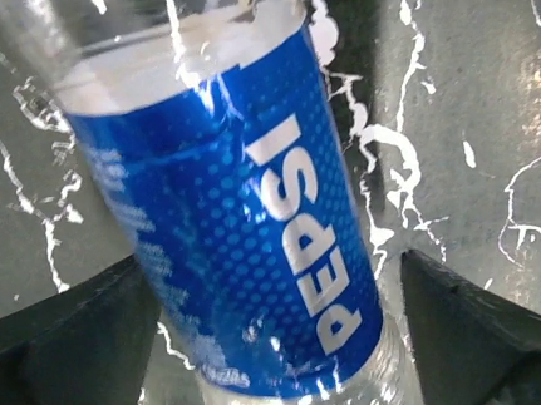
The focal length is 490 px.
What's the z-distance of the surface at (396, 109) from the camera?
143 mm.
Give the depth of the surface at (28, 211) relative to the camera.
154 mm.
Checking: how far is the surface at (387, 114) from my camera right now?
144 mm.
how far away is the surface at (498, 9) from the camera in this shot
130 mm.
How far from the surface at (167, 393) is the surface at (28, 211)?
96 mm.
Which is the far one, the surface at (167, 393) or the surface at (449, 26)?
The surface at (167, 393).
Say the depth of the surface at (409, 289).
137 mm.
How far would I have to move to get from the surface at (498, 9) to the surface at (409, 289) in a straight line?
81 mm.
